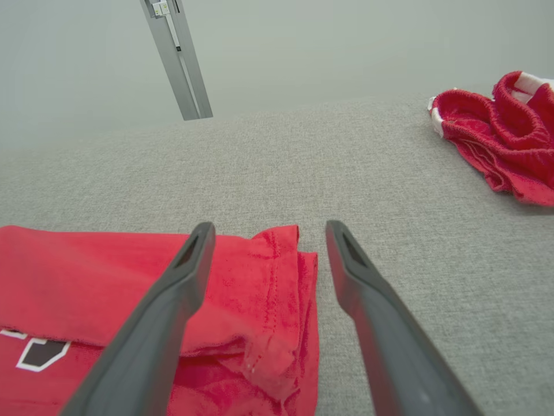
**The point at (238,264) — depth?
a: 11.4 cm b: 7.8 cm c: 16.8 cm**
c

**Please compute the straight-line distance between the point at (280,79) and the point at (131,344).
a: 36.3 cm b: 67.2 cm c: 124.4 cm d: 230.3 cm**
b

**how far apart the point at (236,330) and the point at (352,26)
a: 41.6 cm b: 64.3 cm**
b

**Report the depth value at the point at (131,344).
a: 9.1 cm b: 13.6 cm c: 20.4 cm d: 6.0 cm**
d

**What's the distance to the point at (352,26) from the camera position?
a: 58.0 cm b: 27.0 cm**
a

